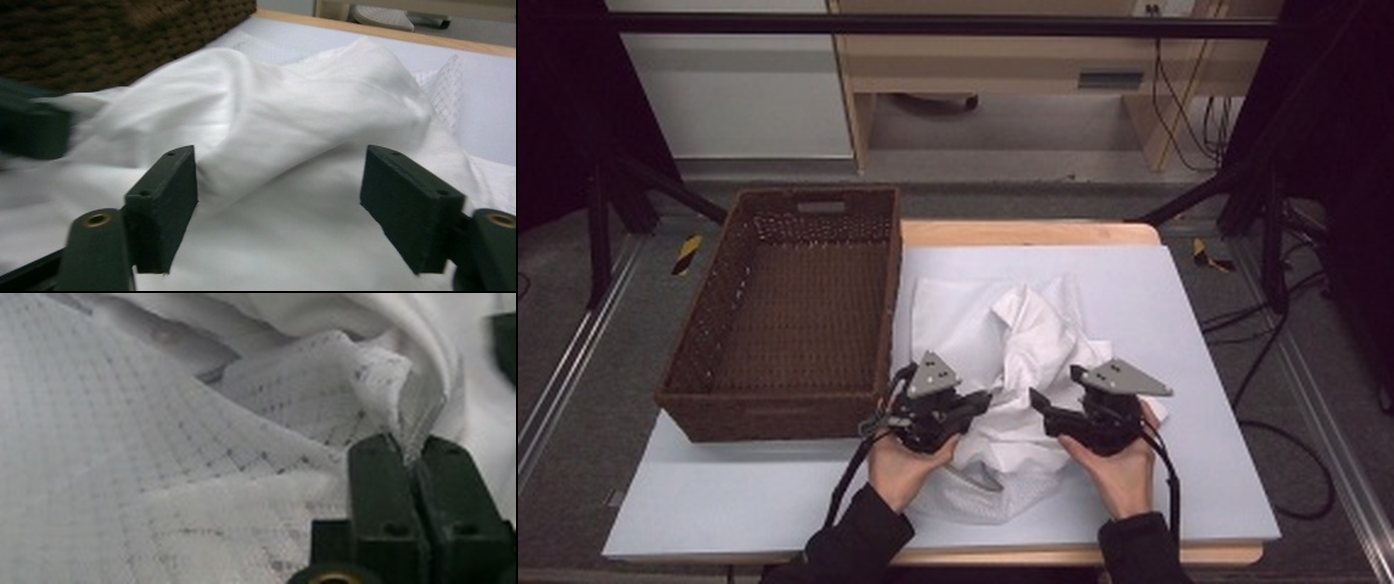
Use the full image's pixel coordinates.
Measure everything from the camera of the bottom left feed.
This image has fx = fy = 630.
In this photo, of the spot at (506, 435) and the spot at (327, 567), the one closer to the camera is the spot at (327, 567).
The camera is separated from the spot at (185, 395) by 21 cm.
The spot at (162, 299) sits 22 cm from the camera.
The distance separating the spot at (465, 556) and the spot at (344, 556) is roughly 2 cm.
